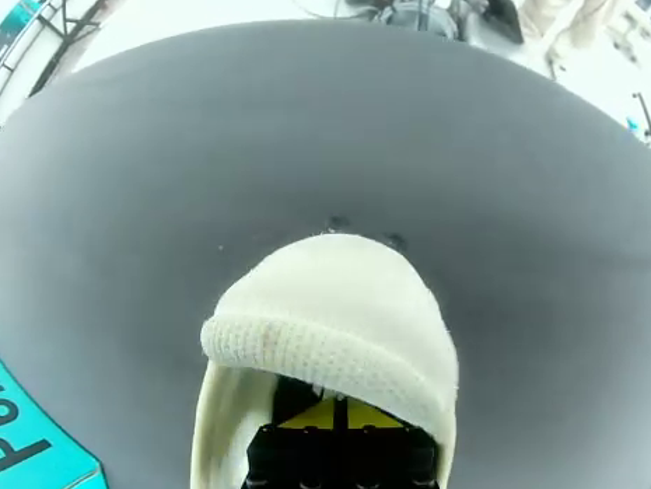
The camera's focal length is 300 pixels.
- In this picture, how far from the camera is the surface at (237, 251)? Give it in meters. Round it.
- ~0.16m
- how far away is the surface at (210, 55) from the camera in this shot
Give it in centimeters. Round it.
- ~20cm
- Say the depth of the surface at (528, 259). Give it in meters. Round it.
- ~0.14m
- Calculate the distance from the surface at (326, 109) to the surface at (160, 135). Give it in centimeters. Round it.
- ~12cm
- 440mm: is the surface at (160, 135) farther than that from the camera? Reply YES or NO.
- NO
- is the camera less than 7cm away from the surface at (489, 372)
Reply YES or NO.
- NO
